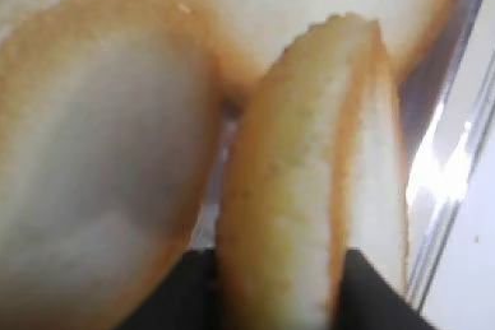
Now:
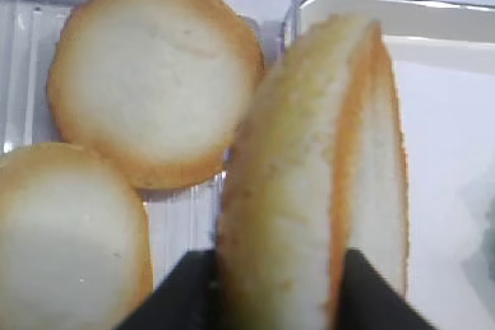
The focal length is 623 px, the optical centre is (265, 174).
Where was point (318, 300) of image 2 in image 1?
moved
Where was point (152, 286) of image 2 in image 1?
[187, 240]
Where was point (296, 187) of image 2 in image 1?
moved
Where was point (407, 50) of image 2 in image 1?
out of view
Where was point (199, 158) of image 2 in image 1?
hidden
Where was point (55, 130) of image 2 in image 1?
out of view
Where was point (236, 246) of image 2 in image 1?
moved
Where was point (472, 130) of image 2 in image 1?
out of view
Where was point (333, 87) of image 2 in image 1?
moved
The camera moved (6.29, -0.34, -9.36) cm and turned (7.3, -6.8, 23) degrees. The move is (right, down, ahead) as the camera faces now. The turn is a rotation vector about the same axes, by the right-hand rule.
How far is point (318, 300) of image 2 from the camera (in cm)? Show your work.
Same point in image 1: it moved, so can't triangulate
Depth ≈ 9.6 cm
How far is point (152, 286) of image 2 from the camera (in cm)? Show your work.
Same point in image 1: (187, 240)
Lens distortion: small
Corrected for the turn = (187, 240) rotated by (-7.3, 6.8, -23) degrees = (307, 330)
Shift in x = 307 - 152 = 155 px
Pixels from centre = 307 - 265 = 42 px
Depth = (focal length × move right - pixels from centre × move ahead) / shift = (623 × 6.29 - 42 × (-9.36)) / 155 = (3918.67 - (-393.12)) / 155 = 4311.79 / 155 = 27.8 cm
